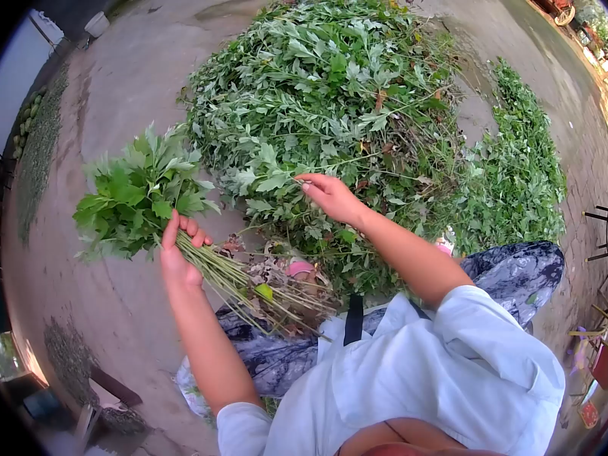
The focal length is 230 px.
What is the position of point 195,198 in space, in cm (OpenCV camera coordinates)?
(-16.5, -4.4, 32.5)

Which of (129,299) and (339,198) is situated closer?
(339,198)

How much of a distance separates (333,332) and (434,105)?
1.831ft

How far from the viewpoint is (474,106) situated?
70.7 centimetres

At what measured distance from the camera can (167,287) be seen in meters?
0.273

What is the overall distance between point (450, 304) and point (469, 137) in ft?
2.681

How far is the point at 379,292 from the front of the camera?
73.8 cm

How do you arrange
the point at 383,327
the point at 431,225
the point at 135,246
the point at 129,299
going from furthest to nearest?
1. the point at 129,299
2. the point at 431,225
3. the point at 383,327
4. the point at 135,246

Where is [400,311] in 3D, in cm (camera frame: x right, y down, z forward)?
(16.2, 14.3, 35.4)

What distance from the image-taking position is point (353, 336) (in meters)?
0.370

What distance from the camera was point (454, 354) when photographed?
0.614 feet

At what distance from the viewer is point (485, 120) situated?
2.353 feet

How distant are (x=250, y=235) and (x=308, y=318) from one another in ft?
1.498

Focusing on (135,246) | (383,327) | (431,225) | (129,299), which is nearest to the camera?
(135,246)

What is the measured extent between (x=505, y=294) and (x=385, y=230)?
299 millimetres

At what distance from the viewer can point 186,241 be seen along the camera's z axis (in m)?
0.296

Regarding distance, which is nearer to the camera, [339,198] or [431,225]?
[339,198]

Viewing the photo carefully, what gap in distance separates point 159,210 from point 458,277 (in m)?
0.429

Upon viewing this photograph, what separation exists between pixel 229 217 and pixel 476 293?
2.370ft

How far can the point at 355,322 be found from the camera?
0.405m

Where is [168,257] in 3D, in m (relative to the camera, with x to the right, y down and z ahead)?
(-0.179, 0.039, 0.268)

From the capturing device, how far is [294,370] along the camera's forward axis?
0.379 meters
